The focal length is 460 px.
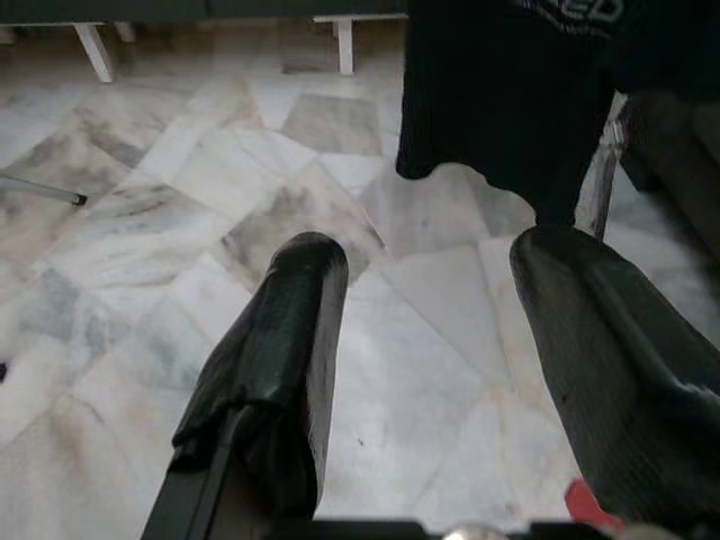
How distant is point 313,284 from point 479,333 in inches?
33.85

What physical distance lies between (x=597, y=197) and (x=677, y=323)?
743 mm

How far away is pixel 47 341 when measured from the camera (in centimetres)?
87.7

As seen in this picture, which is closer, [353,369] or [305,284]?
[305,284]

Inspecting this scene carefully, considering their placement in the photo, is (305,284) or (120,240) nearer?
(305,284)

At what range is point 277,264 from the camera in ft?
0.268

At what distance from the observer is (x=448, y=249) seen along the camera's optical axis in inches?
39.38

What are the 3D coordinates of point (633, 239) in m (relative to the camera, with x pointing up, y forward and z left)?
(0.058, 1.008, -0.605)

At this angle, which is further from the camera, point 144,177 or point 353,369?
point 144,177

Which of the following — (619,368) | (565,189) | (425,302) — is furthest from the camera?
(425,302)

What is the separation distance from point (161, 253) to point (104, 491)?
465mm

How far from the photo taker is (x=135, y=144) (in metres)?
1.191

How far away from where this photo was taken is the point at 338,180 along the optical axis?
3.672 feet

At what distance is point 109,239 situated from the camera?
1013 millimetres

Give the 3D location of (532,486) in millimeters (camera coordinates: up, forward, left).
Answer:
(-355, 734, -278)

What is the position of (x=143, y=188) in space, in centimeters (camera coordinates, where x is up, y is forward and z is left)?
(18.5, 110.2, 51.9)

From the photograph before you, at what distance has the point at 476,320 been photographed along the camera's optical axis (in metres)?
0.903

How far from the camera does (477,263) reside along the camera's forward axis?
97.8cm

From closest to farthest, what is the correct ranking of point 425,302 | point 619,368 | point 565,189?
point 619,368
point 565,189
point 425,302

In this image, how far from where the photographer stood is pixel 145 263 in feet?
3.205

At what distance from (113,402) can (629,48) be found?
929mm

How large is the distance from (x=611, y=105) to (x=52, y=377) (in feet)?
3.280

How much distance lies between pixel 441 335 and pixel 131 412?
1.892 feet
